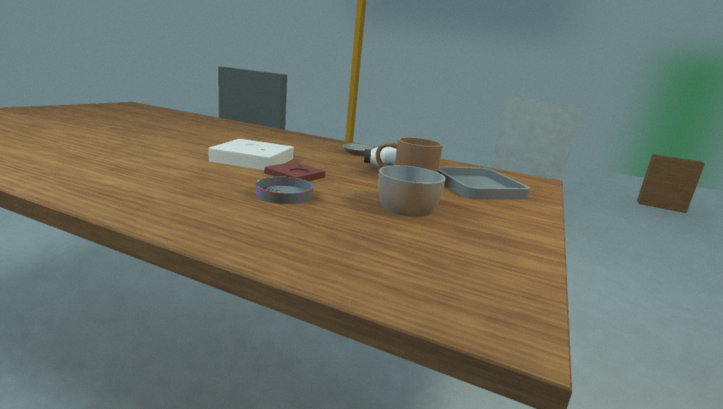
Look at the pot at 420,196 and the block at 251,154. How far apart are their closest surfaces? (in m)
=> 0.24
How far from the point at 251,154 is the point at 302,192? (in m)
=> 0.22
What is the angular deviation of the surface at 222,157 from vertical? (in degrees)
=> 0
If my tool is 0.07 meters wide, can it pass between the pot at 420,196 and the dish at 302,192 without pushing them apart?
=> yep
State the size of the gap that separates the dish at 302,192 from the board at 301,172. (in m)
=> 0.02
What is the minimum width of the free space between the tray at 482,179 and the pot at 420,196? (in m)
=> 0.10
